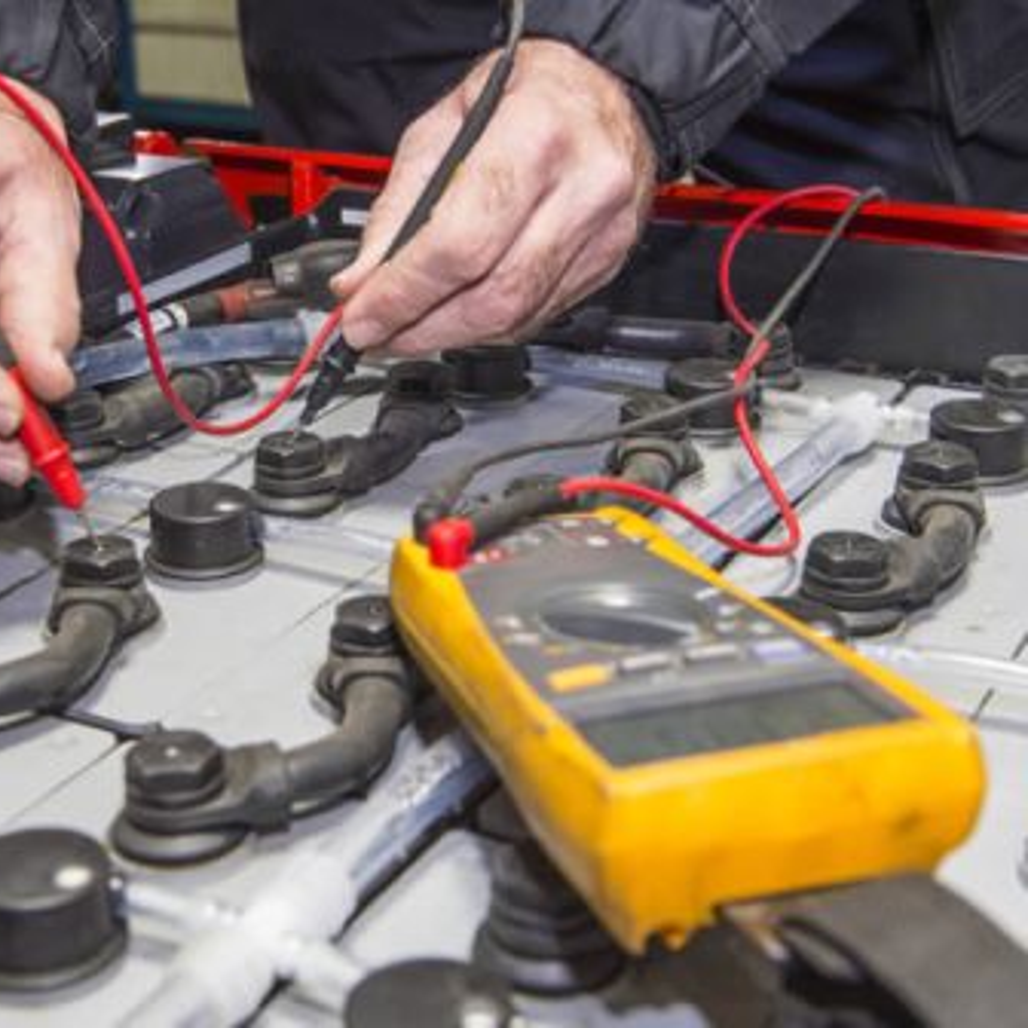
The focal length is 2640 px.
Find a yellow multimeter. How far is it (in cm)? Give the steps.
Position in the image: (680, 723)
Edges: (393, 588), (943, 852)
Size in pixels = √((943 - 393)² + (852 - 588)²) = 610 px
Real size ≈ 15.8 cm
Depth = focal length × real size / size in pixels = 2640 × 15.8 / 610 = 68.4 cm
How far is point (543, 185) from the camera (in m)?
0.979
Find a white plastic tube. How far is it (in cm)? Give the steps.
Position in the image: (793, 472)
Edges: (696, 552), (879, 402)
Size in pixels = √((879 - 696)² + (552 - 402)²) = 237 px
Real size ≈ 9.0 cm
Depth = focal length × real size / size in pixels = 2640 × 9.0 / 237 = 100.3 cm
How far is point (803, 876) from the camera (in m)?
0.660
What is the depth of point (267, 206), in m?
1.294
